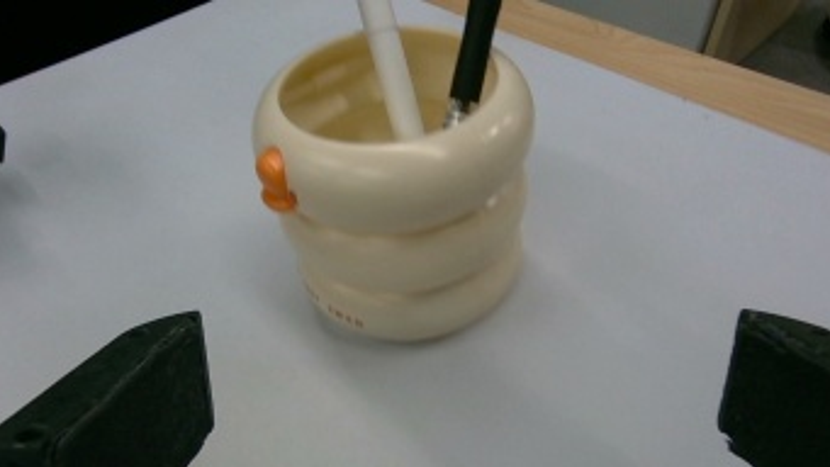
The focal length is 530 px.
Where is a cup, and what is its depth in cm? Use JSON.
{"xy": [400, 212], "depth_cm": 16.7}
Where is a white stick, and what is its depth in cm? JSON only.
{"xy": [388, 59], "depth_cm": 19.9}
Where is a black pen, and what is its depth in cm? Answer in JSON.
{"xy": [470, 81], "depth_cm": 18.0}
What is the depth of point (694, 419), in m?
0.200
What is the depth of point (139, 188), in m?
0.320
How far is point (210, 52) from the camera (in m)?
0.426
